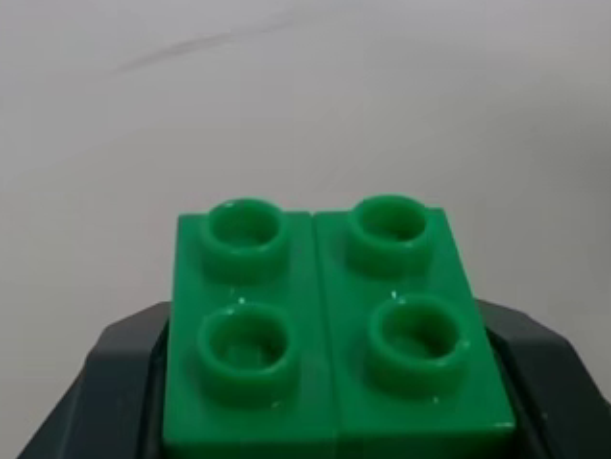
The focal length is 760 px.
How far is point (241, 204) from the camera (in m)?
0.083
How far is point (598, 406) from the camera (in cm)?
6.7
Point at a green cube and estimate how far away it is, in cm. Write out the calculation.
Location: (327, 381)
Endpoints: (163, 411), (509, 402)
Apparent size = sqrt((509 - 163)**2 + (411 - 402)**2) = 346 px
Actual size ~ 3.1 cm
Distance = focal length * actual size / apparent size = 760 * 3.1 / 346 = 6.8 cm
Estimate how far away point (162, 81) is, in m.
0.265
